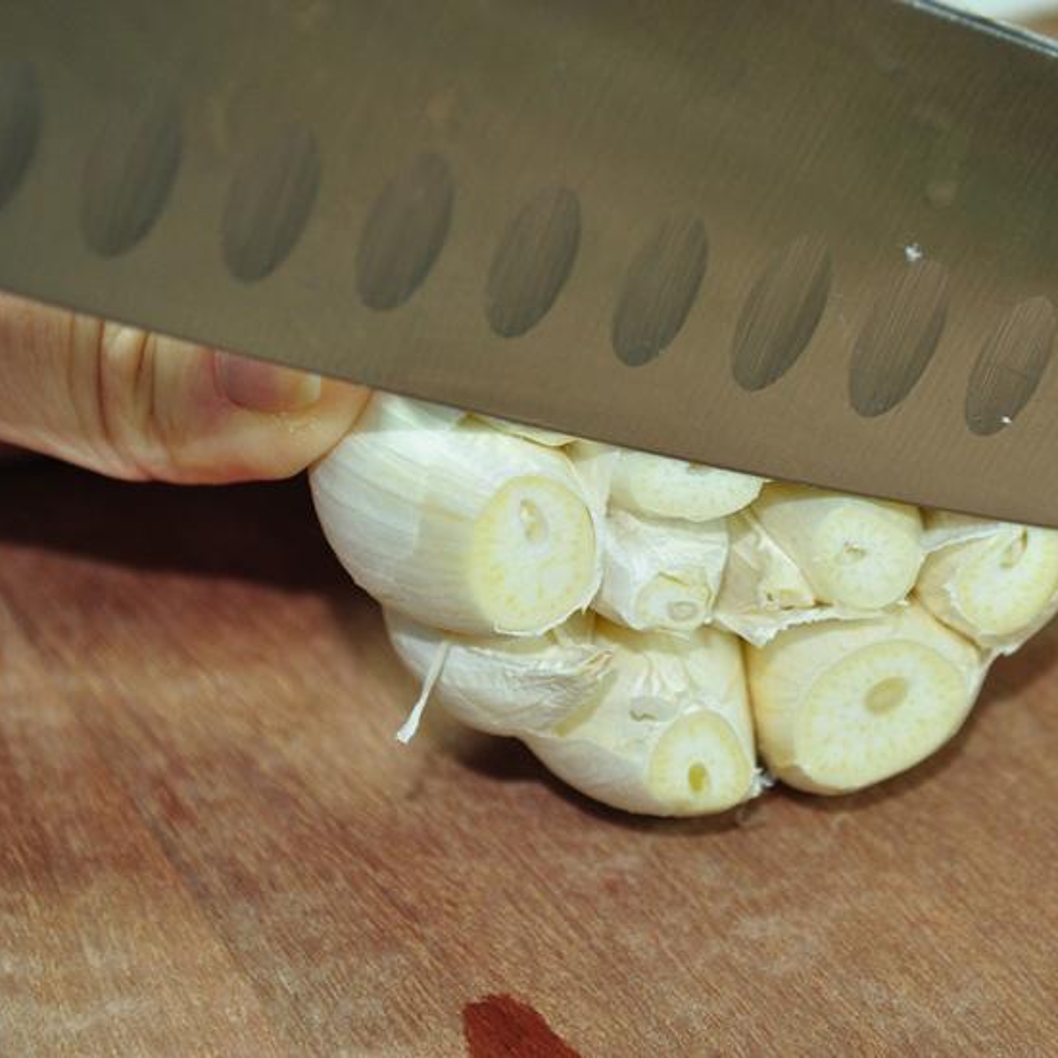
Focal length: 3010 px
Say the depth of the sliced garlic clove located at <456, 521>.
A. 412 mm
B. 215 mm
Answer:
B. 215 mm
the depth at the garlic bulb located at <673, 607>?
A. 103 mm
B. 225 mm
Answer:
B. 225 mm
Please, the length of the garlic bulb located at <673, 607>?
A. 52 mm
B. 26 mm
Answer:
A. 52 mm
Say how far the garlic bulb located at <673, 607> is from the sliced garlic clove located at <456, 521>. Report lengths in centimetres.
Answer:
1.9 cm
